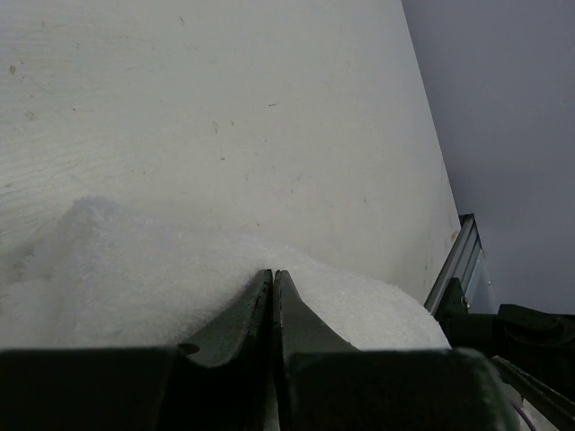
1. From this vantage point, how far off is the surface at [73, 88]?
15.6 centimeters
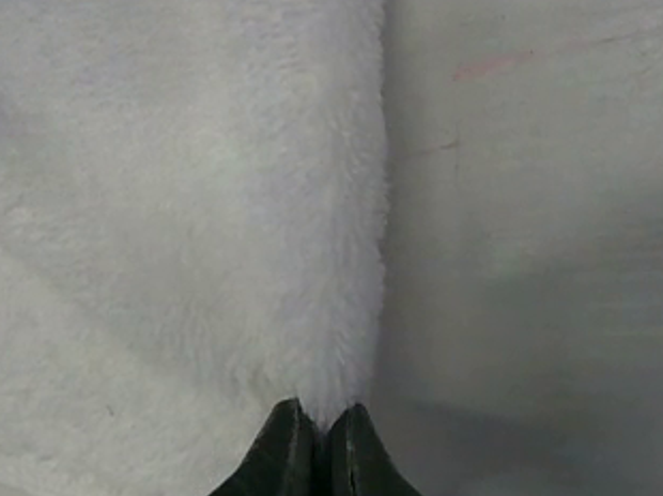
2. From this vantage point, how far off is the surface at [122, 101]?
17.9 centimeters
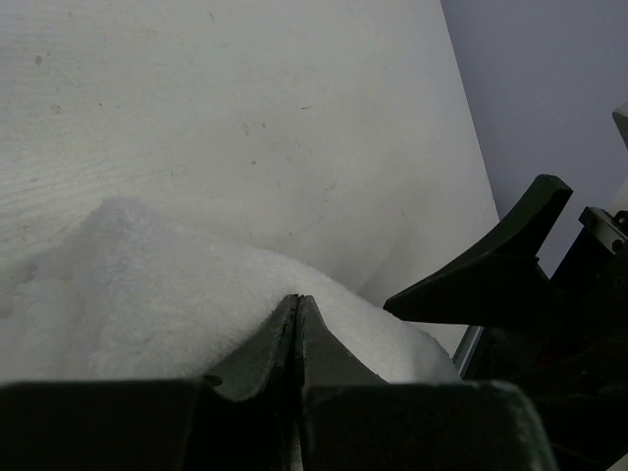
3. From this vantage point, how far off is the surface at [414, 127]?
40.6 centimeters
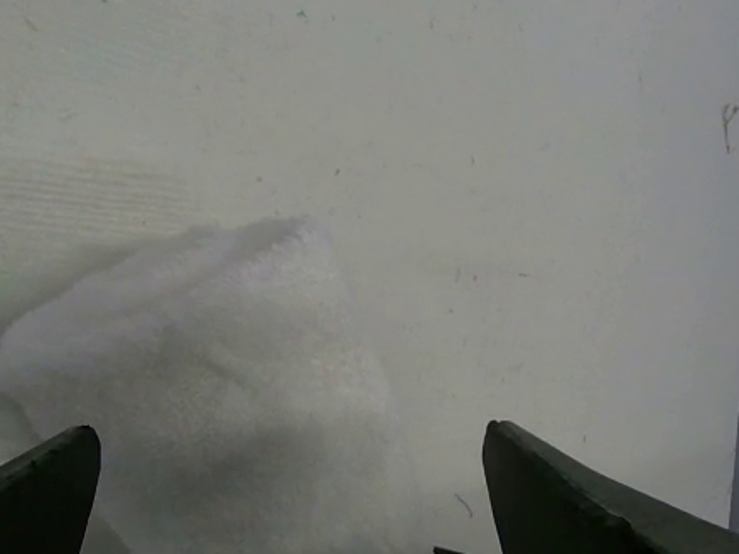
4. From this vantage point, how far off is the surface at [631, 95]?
50.3 centimeters
